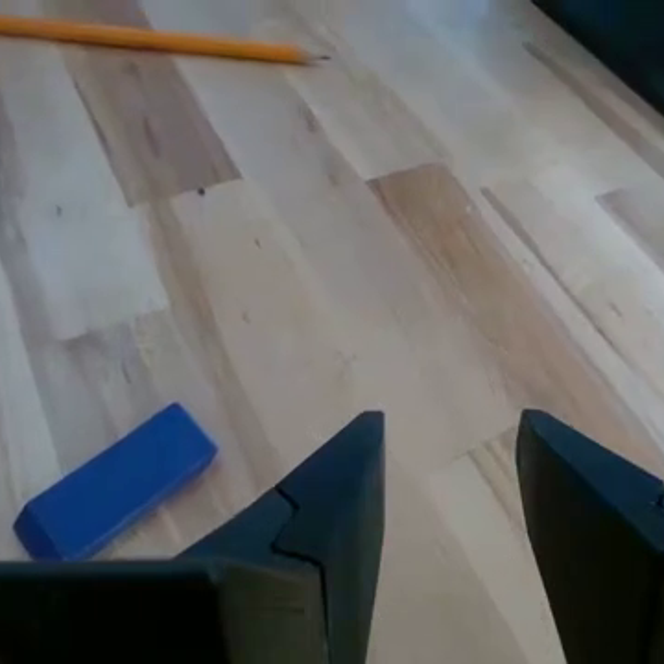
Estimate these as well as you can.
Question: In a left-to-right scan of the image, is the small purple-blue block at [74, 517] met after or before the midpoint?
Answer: before

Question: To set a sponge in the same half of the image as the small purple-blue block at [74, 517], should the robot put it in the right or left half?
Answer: left

